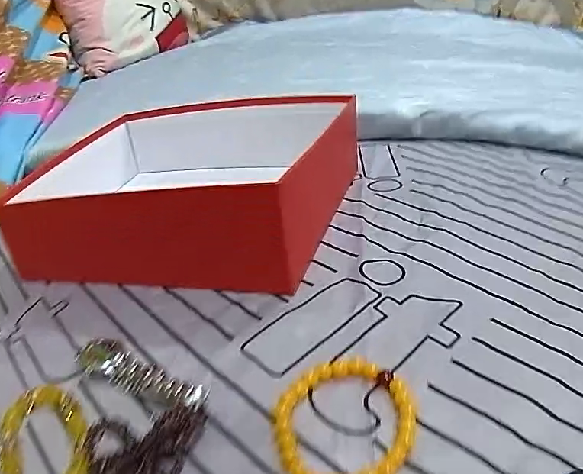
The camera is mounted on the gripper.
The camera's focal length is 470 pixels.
Find the depth of pixel (168, 24). Answer in m.
Answer: approximately 1.068 m
Give an estimate of the distance between pixel (168, 24) and pixel (41, 304). Answer in m.
Answer: approximately 0.975 m
What depth does the camera see pixel (122, 378) at in m?
Answer: approximately 0.218 m
Find the distance between pixel (480, 101) and the camera. Answer in m.
Answer: approximately 0.458 m
Tell me the distance from the viewpoint to pixel (41, 304). Answer in m.
Answer: approximately 0.291 m
Depth of pixel (75, 259) from the viewer in m?
Answer: approximately 0.293 m
